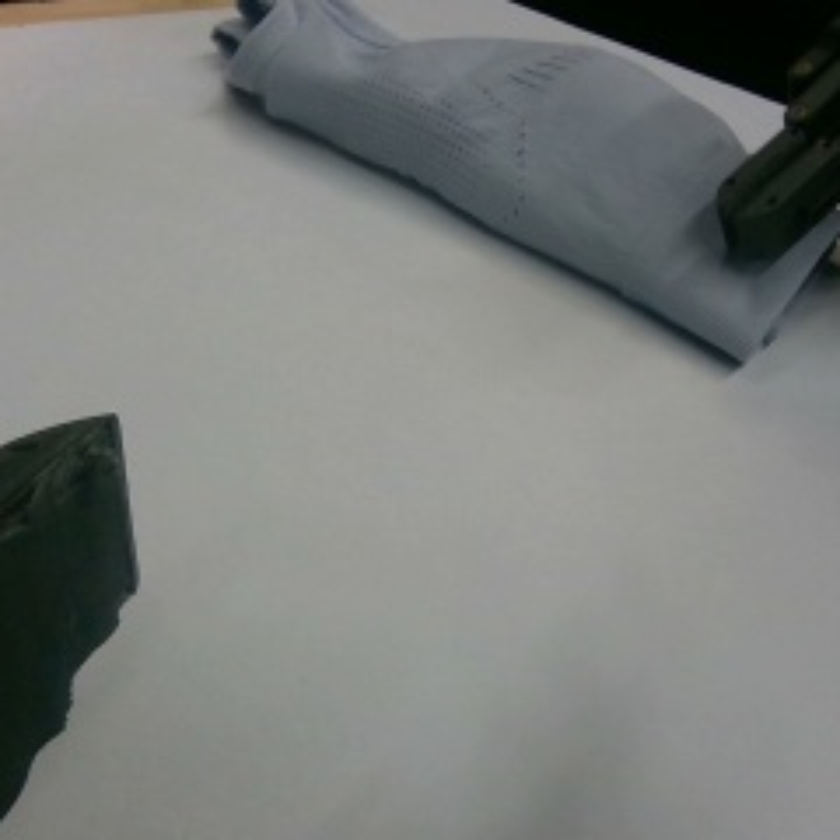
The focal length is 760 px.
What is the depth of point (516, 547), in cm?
19.2
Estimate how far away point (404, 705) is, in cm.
15.5
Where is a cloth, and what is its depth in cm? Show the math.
Pixel: (533, 131)
Edge pixels: (482, 223), (575, 47)
Size in pixels = sqrt((575 - 482)**2 + (223 - 47)**2) = 199 px
Physical size ~ 8.5 cm
Distance = focal length * physical size / size in pixels = 760 * 8.5 / 199 = 32.5 cm
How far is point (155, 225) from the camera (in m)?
0.275
